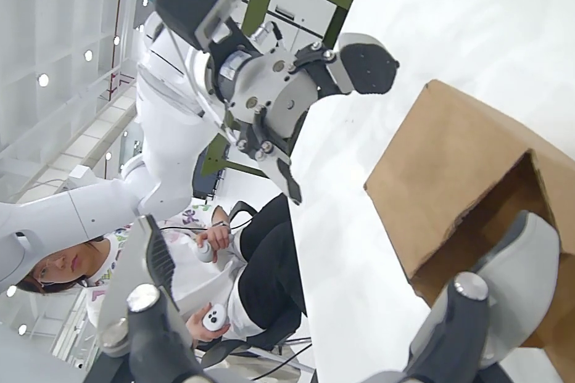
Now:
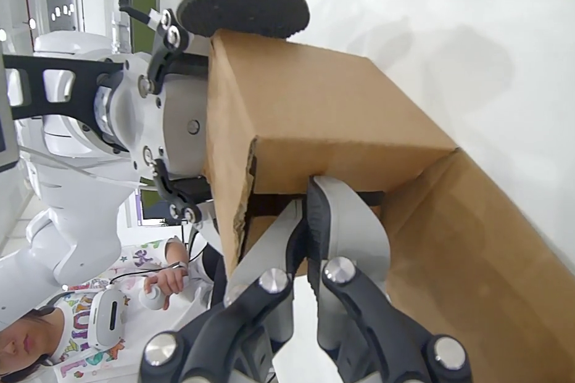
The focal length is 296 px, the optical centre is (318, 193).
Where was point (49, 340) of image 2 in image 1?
[93, 264]
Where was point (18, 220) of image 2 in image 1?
[62, 153]
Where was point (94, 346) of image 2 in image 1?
hidden
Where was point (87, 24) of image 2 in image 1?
out of view
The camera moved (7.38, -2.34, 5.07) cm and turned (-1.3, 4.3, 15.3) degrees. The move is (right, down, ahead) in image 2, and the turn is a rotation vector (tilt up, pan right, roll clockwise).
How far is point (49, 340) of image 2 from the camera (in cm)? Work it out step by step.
In image 1: (93, 264)
Lens distortion: too large to triangulate
Depth by eye ≈ 70.3 cm
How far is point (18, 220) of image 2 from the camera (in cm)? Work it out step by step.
In image 1: (62, 153)
Lens distortion: too large to triangulate
Depth by eye ≈ 458.0 cm
